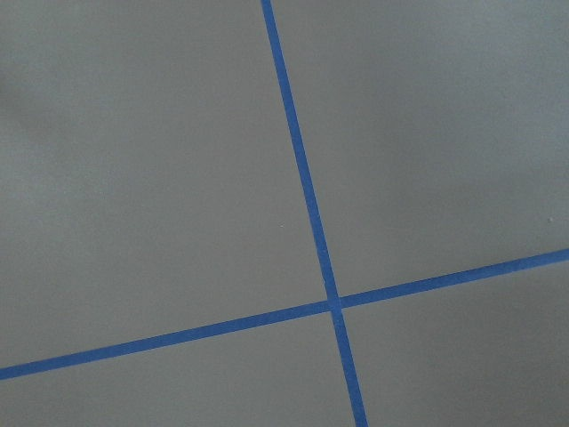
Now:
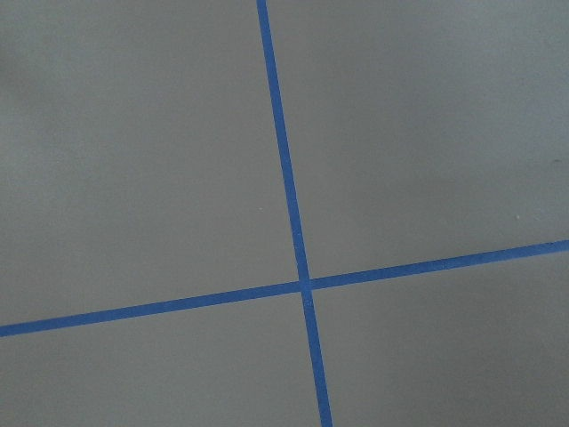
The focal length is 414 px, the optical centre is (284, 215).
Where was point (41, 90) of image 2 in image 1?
[46, 115]
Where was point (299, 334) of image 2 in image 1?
[331, 357]
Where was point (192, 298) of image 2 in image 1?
[215, 324]
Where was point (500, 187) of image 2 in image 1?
[529, 190]
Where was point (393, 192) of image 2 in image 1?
[419, 201]
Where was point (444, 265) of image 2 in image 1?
[479, 274]
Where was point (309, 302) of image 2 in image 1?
[340, 322]
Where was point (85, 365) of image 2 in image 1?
[105, 403]
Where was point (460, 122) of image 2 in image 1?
[482, 125]
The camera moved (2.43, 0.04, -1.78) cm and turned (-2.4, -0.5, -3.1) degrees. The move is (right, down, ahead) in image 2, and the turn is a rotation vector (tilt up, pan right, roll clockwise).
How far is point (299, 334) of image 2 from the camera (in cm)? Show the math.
In image 1: (331, 357)
Lens distortion: small
With the camera's turn undone = (331, 357) rotated by (2.4, 0.5, 3.1) degrees = (327, 340)
Shift in x = 327 − 299 = 28 px
Pixels from centre = 327 − 284 = 43 px
Depth = (focal length × move right − pixels from centre × move ahead) ÷ shift = (414 × 2.43 − 43 × (-1.78)) ÷ 28 = (1006.02 − (-76.54)) ÷ 28 = 1082.56 ÷ 28 = 38.7 cm
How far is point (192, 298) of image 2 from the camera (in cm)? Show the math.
In image 1: (215, 324)
Lens distortion: small
With the camera's turn undone = (215, 324) rotated by (2.4, 0.5, 3.1) degrees = (214, 302)
Shift in x = 214 − 192 = 22 px
Pixels from centre = 214 − 284 = -70 px
Depth = (focal length × move right − pixels from centre × move ahead) ÷ shift = (414 × 2.43 − (-70) × (-1.78)) ÷ 22 = (1006.02 − 124.6) ÷ 22 = 881.42 ÷ 22 = 40.1 cm
